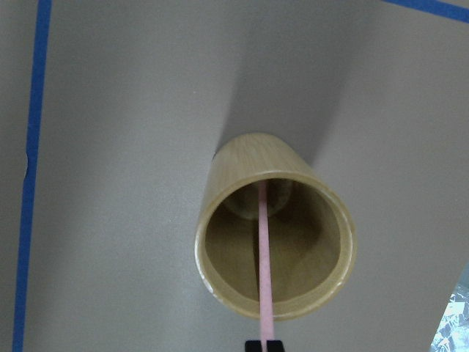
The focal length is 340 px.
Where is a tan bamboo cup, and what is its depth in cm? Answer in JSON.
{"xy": [311, 230], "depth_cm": 21.9}
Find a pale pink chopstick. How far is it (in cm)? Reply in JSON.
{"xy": [264, 257], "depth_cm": 18.5}
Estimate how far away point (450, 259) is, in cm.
31.1
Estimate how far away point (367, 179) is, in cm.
29.0
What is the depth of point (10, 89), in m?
0.265
